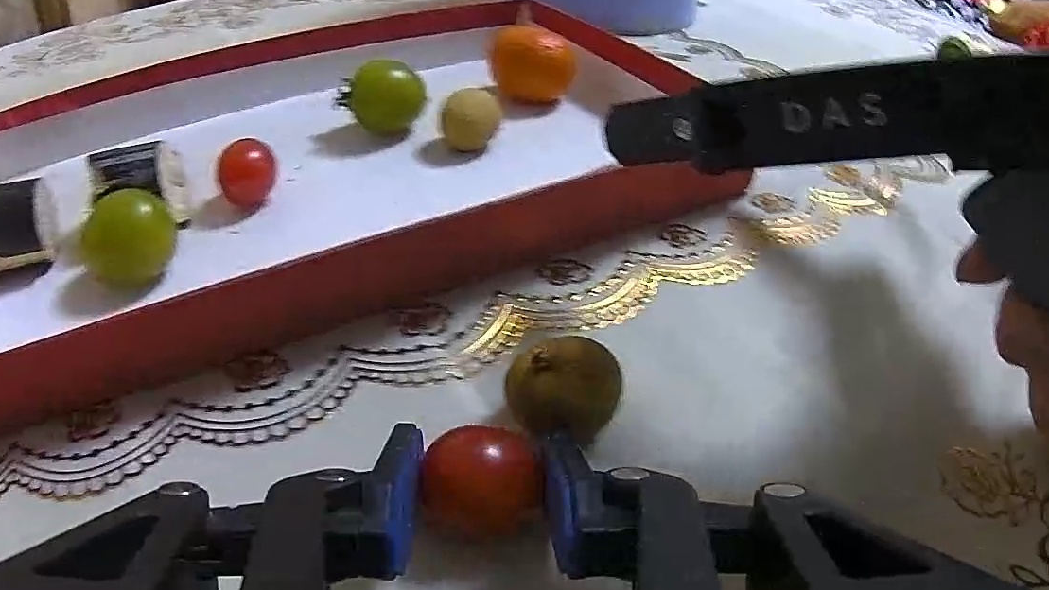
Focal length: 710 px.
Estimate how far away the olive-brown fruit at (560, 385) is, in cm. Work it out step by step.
Real span ≈ 3.0 cm
Edges: (506, 375), (621, 398)
Apparent span = √((621 - 506)² + (398 - 375)²) = 117 px
Depth = focal length · real span / apparent span = 710 · 3.0 / 117 = 18.2 cm
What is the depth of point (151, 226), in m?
0.22
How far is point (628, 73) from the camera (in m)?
0.34
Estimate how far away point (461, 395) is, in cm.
19.6
